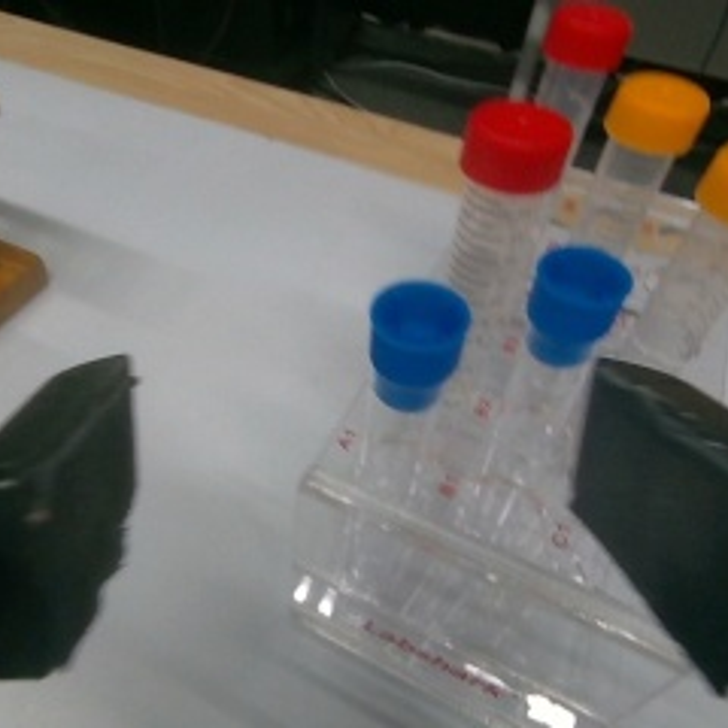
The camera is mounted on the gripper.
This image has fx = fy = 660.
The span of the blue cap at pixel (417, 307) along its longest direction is 2.2 cm.
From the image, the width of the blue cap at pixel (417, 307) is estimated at 1.4 cm.
